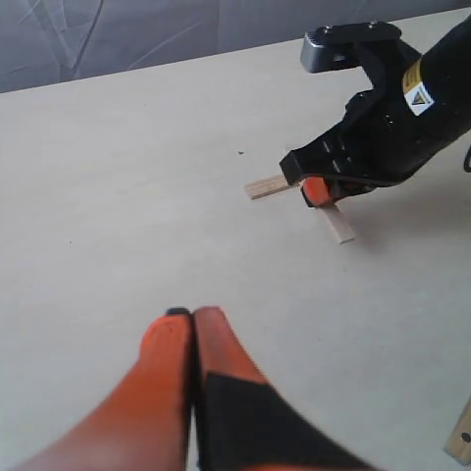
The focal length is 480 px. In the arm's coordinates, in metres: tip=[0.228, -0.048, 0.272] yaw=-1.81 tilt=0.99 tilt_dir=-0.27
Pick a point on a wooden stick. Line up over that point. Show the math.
Wooden stick: pixel (464, 441)
Spot straight below the gripper: below the picture
Gap right in the picture ~ 0.226 m
Gap up in the picture ~ 0.037 m
Picture right, in the arm's axes = (cos(yaw), sin(yaw)) = (cos(-1.81), sin(-1.81)) = (-0.237, -0.972)
Picture up, in the arm's axes = (-sin(yaw), cos(yaw)) = (0.972, -0.237)
Move = gap right * picture right + gap up * picture up = 0.226 * (-0.237, -0.972) + 0.037 * (0.972, -0.237) = (-0.018, -0.228) m
Goal = tip + move = (0.228, -0.048) + (-0.018, -0.228) = (0.210, -0.276) m
Length of the move = sqrt((-0.018)**2 + (-0.228)**2) = 0.229 m
Lined up before the move (within 0.02 m)? 0.229 >= 0.02, so no
